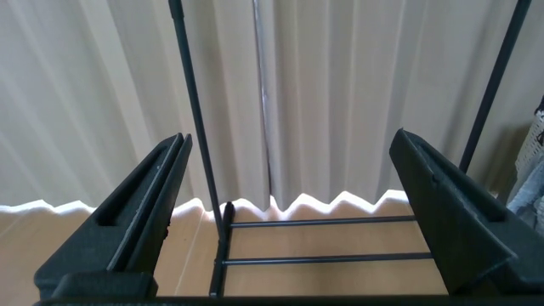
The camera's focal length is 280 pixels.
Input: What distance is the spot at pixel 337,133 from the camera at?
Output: Depth: 966 millimeters.
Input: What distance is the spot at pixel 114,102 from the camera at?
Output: Depth: 956 millimeters.
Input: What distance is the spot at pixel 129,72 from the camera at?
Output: Depth: 866 millimeters.
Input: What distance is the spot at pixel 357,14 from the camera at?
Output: Depth: 763 millimeters.
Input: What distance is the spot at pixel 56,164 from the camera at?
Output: Depth: 1082 millimeters.
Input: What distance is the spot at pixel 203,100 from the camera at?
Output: Depth: 922 millimeters.
